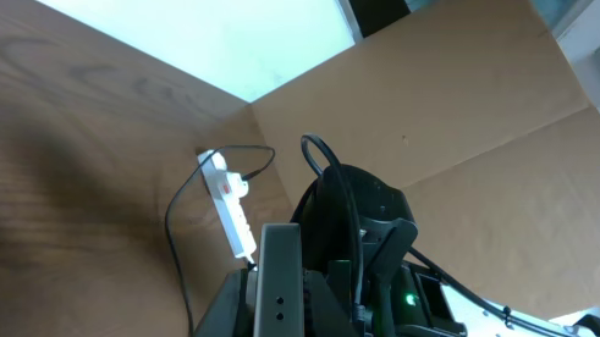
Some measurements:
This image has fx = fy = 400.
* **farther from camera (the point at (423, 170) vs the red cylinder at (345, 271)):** can't see any red cylinder
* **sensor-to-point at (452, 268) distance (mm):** 995
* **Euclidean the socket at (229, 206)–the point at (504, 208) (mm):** 661
